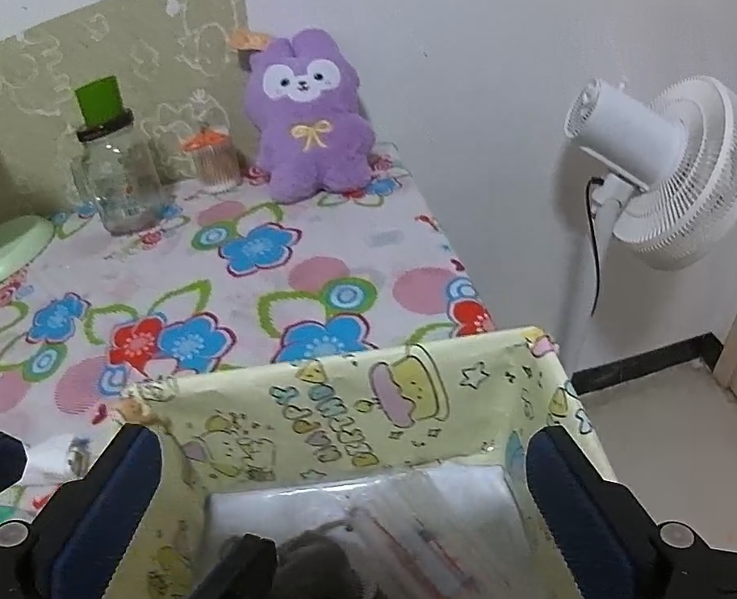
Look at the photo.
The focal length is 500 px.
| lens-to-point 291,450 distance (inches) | 9.2 |
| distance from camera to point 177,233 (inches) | 21.0 |
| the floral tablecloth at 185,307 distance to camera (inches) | 16.5 |
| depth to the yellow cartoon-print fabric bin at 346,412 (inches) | 8.9 |
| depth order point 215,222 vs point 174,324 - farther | point 215,222 |
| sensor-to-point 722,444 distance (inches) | 38.5 |
